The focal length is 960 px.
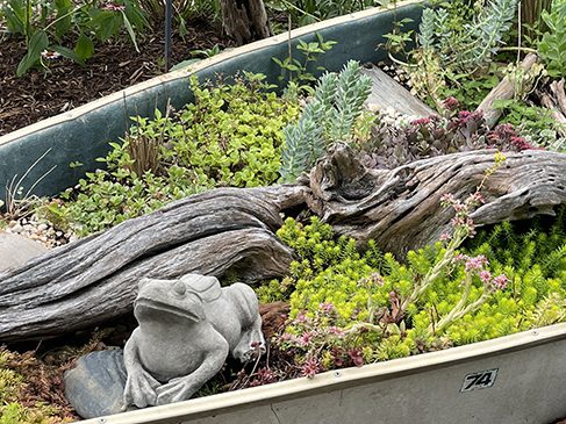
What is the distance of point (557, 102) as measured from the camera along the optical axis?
3.42 m

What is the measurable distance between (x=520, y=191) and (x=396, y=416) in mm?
745

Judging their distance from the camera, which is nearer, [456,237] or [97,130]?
[456,237]

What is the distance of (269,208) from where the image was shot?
8.66ft

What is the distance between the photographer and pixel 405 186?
2.68 m

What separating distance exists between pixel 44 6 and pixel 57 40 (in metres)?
0.20

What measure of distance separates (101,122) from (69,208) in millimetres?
354

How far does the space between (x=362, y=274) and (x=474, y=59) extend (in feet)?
4.24

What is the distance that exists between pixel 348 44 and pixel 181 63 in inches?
24.8

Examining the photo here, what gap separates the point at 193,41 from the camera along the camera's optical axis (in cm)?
407

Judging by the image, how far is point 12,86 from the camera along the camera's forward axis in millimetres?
3751

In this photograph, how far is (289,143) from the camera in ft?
9.51

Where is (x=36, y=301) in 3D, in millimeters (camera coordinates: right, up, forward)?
(-596, -221, 2428)

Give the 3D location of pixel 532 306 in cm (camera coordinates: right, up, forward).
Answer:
(66, -25, 250)

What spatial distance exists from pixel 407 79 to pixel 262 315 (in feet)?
4.97

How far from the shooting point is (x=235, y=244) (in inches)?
99.1

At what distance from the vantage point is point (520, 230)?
2842 mm

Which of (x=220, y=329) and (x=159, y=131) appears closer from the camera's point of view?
(x=220, y=329)

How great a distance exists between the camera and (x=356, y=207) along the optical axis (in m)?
2.63

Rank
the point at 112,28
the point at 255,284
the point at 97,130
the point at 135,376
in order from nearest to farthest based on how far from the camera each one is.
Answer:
1. the point at 135,376
2. the point at 255,284
3. the point at 97,130
4. the point at 112,28

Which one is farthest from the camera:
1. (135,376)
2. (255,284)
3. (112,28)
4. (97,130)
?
(112,28)

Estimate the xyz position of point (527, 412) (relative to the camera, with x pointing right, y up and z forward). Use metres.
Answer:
(0.67, -0.55, 2.56)
